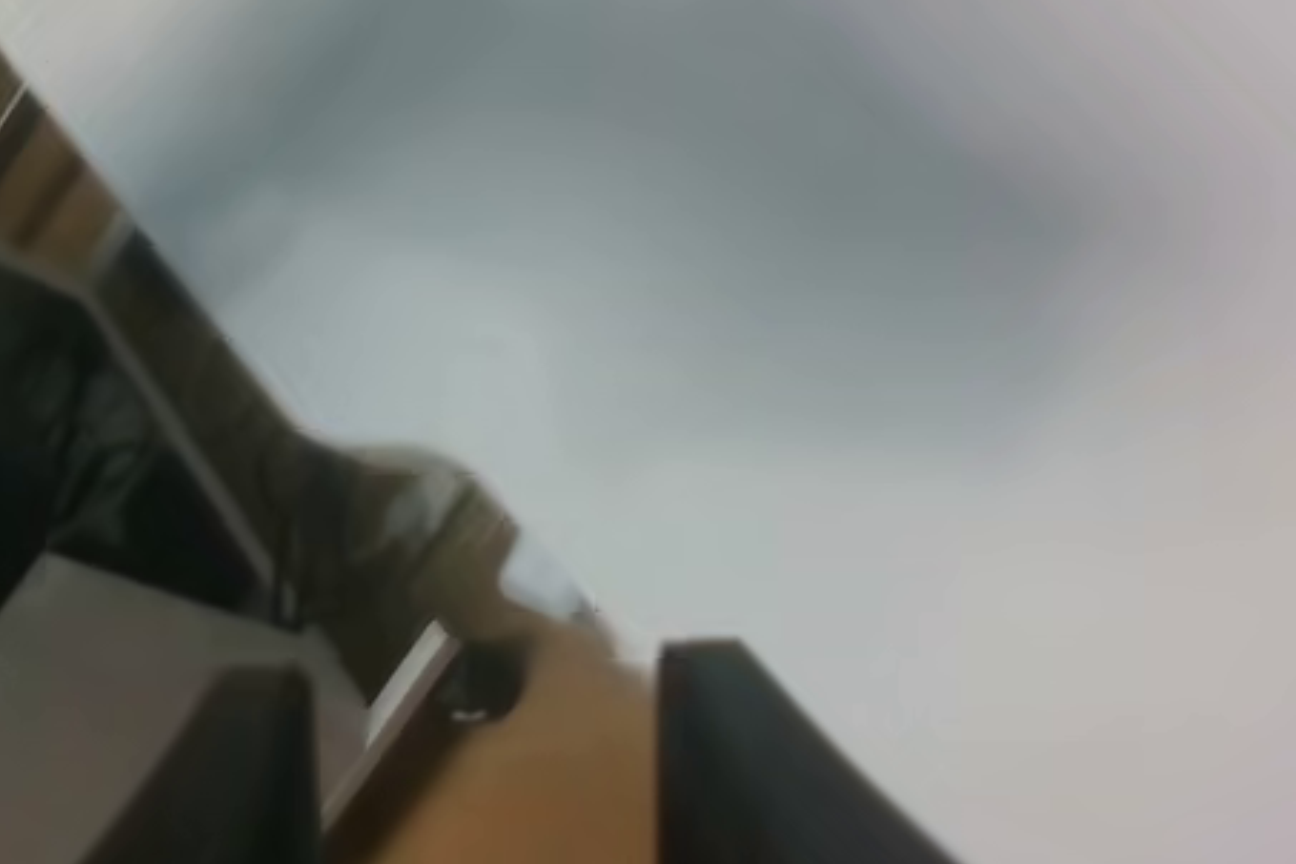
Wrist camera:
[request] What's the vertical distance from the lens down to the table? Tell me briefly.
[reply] The lens's height over the table is 234mm.
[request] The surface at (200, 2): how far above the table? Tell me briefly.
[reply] The surface at (200, 2) is 0mm above the table.
